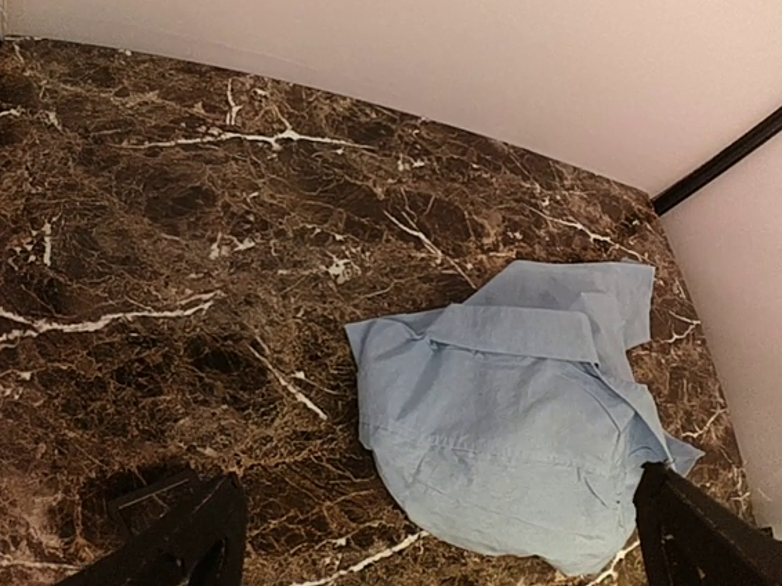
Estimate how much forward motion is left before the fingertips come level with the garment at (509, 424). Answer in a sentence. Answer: Counting only the direction the gripper points, the garment at (509, 424) is ahead of the jaw tips by 7.9 inches.
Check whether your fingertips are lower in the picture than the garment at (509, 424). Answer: Yes.
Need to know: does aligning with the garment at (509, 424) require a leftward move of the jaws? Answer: No
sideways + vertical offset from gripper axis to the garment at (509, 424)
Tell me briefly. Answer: Shift 2.5 inches to the right and 6.7 inches down.
